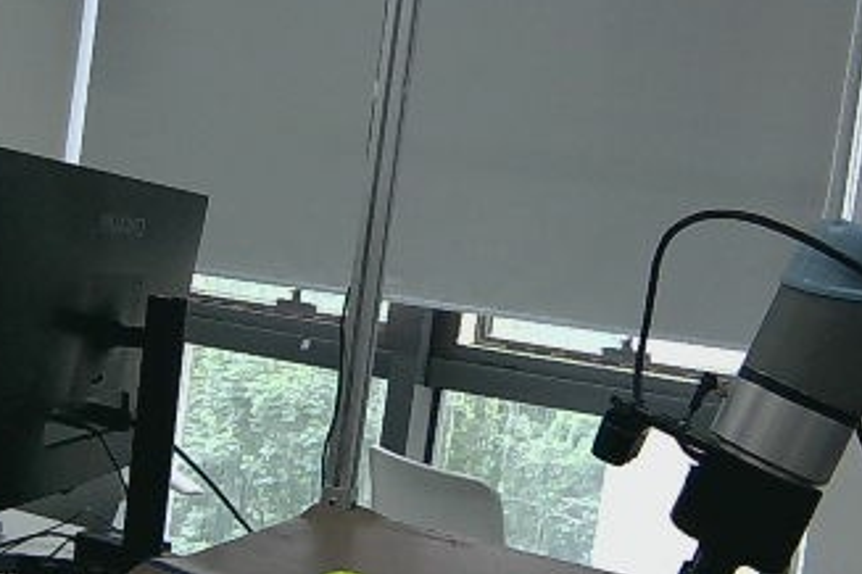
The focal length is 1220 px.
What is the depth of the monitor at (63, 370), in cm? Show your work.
Real span ≈ 31.6 cm
Endpoints: (37, 501), (103, 171)
Span in the image = √((103 - 37)² + (501 - 171)²) = 337 px
Distance = focal length × real span / span in the image = 1220 × 31.6 / 337 = 114.4 cm
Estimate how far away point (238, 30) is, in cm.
276.1
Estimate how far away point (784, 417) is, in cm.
70.8
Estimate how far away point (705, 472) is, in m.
0.729
